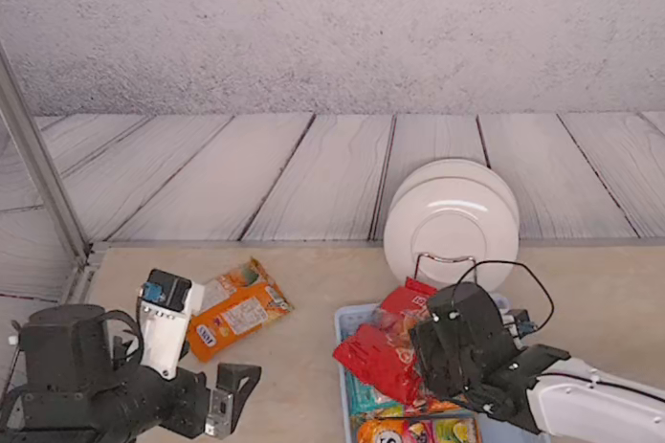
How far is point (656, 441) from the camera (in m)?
0.556
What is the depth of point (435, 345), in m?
0.764
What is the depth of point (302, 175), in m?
1.162
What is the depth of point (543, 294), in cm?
82.7
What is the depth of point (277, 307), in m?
1.129
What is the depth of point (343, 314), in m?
1.032
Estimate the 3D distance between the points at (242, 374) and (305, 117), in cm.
53.8
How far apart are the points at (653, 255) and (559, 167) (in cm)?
23.6
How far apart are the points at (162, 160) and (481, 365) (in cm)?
67.6
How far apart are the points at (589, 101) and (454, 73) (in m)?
0.207
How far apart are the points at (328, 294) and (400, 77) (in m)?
0.359
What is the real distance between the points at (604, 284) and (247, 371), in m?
0.699
